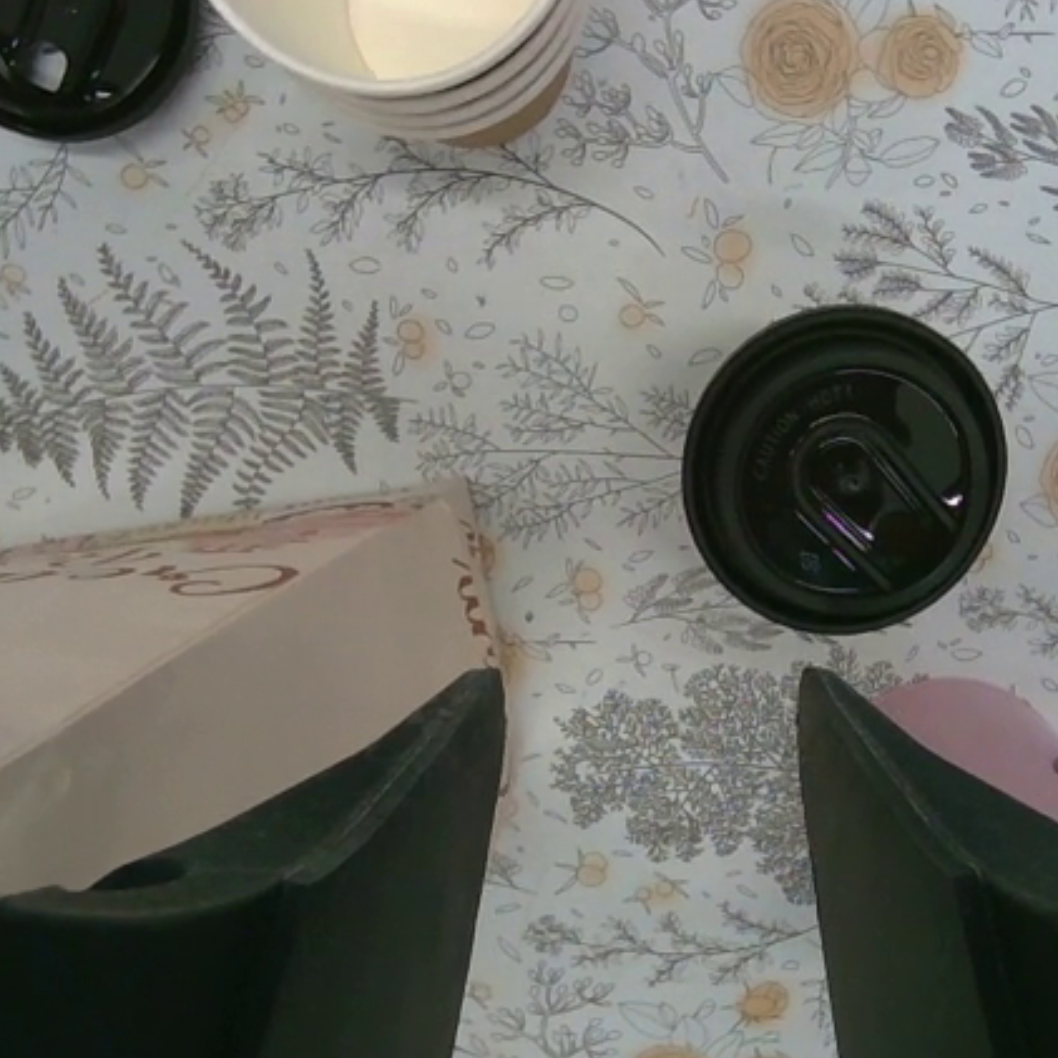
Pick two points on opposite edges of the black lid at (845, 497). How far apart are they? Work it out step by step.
Actual size: about 8.7 cm
Opposite edges: (845, 307), (845, 632)
Size in pixels = 632 - 307 = 325 px
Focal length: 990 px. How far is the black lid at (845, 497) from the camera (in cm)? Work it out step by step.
Depth = focal length * actual size / size in pixels = 990 * 8.7 / 325 = 26.5 cm
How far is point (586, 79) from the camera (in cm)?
33.2
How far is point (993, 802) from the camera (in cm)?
9.3
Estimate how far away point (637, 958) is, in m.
0.404
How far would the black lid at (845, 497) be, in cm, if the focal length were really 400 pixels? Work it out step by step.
Depth = focal length * actual size / size in pixels = 400 * 8.7 / 325 = 10.7 cm
